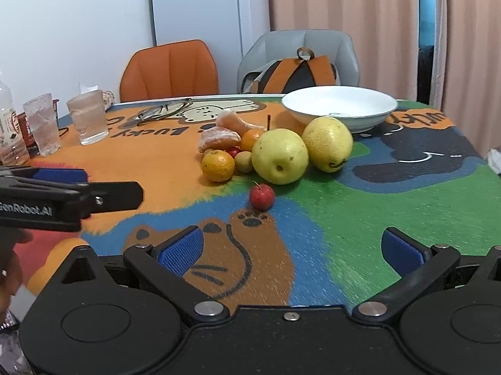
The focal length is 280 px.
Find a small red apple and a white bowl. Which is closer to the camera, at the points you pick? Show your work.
Small red apple: at (261, 199), depth ≈ 26.7 cm
White bowl: at (361, 108), depth ≈ 51.8 cm
Comparison: 26.7 < 51.8
Closer to the camera: small red apple
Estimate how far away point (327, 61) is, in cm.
90.8
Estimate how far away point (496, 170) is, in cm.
150.9
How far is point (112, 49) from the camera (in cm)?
97.6
